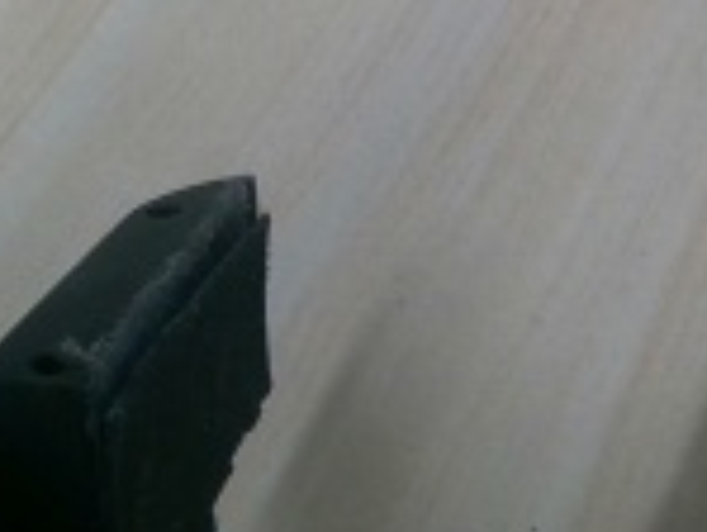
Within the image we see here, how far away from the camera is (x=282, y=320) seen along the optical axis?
0.12 meters

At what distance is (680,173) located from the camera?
0.413 feet

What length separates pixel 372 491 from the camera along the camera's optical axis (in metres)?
0.12

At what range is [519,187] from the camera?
5.02 inches

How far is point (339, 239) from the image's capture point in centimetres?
12.8

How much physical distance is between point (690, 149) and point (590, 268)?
21mm

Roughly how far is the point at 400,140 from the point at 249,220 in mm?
42

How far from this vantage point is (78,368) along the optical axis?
0.07 metres

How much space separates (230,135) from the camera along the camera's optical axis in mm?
134

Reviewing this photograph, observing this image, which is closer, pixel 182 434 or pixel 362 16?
pixel 182 434

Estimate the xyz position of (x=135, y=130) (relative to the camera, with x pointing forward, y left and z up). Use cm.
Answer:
(13.5, 2.7, 1.7)

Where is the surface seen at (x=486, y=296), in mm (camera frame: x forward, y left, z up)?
(123, -16, -4)

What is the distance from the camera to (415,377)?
12.1 centimetres

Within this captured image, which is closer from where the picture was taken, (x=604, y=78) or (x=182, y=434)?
(x=182, y=434)

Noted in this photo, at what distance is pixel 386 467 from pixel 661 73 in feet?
0.20

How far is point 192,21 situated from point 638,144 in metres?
0.06

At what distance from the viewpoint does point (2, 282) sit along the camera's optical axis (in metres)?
0.13

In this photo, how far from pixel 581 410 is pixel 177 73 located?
0.07 metres

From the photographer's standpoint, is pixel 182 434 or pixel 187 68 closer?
pixel 182 434

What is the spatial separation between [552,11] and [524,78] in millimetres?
11

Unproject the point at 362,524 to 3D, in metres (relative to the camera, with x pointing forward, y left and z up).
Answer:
(0.117, -0.002, -0.028)
